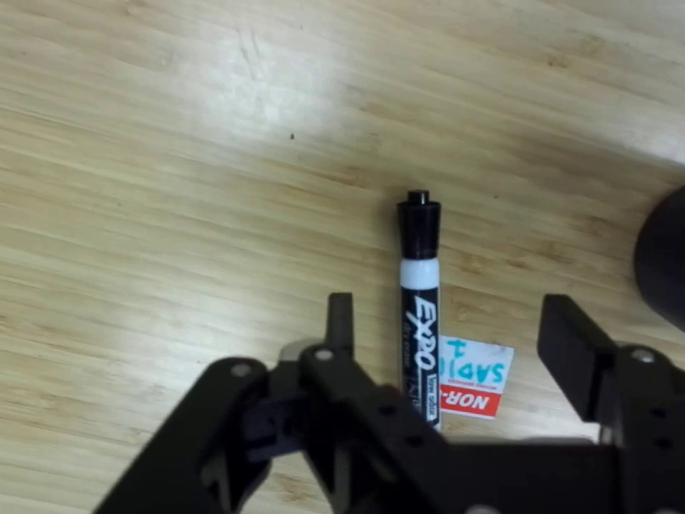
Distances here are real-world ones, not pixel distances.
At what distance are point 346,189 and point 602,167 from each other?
116mm

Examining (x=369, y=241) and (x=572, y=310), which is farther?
(x=369, y=241)

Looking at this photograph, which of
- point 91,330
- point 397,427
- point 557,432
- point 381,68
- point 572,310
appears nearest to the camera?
point 397,427

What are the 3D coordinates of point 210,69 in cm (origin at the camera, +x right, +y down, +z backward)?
(-5.4, -7.7, -21.6)

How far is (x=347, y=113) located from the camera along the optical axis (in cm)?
22.2

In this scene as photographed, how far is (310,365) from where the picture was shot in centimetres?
11.7

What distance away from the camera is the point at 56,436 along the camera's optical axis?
250mm

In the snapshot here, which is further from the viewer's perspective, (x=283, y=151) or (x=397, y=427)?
(x=283, y=151)

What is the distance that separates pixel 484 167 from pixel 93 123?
166 millimetres

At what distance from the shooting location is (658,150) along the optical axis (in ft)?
0.761

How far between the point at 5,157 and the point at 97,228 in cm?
4.5

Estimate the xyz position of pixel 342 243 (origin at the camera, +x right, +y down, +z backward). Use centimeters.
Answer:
(0.0, -0.6, -23.5)

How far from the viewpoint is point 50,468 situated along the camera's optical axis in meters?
0.253

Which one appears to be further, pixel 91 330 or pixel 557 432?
pixel 557 432

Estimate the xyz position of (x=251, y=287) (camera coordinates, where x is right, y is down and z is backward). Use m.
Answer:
(-0.041, 0.014, -0.238)

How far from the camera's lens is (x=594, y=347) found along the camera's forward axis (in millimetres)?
130

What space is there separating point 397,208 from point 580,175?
8.6 centimetres

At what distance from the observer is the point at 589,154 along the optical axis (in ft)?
0.758

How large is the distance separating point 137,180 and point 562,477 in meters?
0.199

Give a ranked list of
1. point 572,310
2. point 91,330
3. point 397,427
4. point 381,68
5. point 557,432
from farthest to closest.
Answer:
point 557,432, point 91,330, point 381,68, point 572,310, point 397,427

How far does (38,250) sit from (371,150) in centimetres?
15.0

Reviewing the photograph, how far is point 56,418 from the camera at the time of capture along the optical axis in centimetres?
24.8

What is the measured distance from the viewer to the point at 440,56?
8.62 inches
